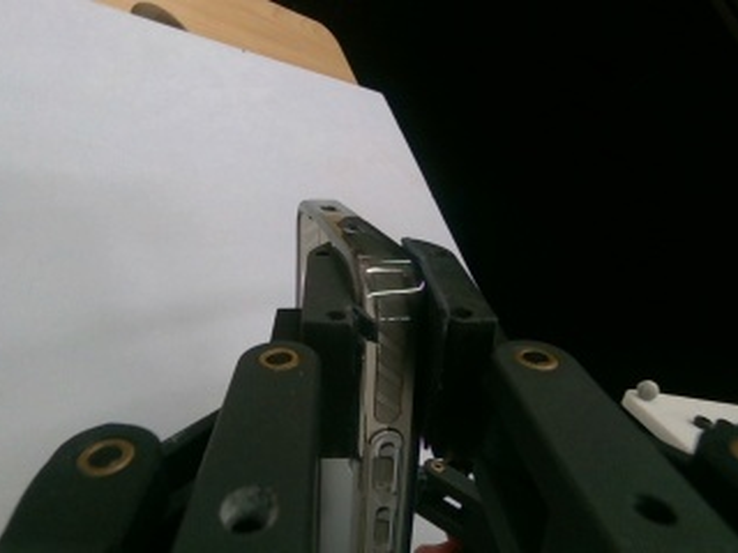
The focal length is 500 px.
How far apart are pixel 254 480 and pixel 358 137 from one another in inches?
16.54

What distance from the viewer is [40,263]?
19.0cm

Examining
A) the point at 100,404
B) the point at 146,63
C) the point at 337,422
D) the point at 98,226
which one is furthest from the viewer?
the point at 146,63

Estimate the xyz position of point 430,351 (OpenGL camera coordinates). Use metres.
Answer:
(0.010, -0.013, -0.087)

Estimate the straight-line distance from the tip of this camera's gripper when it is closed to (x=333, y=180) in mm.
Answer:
282

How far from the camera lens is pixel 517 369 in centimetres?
7.3

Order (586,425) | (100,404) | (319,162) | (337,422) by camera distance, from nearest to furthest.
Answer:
1. (586,425)
2. (337,422)
3. (100,404)
4. (319,162)

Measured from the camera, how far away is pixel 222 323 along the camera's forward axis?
0.247m

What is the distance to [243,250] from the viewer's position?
28.0 cm

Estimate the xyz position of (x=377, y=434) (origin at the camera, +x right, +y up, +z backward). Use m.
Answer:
(0.001, -0.029, -0.091)

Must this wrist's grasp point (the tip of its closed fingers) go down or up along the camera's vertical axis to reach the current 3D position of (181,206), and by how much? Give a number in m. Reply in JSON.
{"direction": "up", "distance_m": 0.040}

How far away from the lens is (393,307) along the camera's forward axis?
89 millimetres

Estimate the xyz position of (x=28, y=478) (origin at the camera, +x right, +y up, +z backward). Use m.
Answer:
(-0.115, -0.068, -0.158)

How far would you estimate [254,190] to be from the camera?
310 mm

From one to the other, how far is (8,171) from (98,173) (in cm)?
3.9

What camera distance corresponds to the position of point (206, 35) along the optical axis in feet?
1.236

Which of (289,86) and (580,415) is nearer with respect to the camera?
(580,415)

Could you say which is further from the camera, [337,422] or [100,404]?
[100,404]

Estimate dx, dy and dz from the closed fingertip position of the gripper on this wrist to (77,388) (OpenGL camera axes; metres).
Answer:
(-0.111, -0.041, -0.070)

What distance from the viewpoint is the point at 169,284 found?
0.233 metres

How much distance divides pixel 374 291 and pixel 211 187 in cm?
22.0

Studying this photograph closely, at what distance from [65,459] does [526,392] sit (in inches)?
2.28

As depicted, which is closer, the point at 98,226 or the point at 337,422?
the point at 337,422

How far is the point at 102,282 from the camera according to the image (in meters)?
0.207

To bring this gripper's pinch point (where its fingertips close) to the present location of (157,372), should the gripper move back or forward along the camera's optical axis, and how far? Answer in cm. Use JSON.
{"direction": "forward", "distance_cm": 9.8}

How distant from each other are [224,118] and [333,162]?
10.2cm

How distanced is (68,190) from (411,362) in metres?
0.195
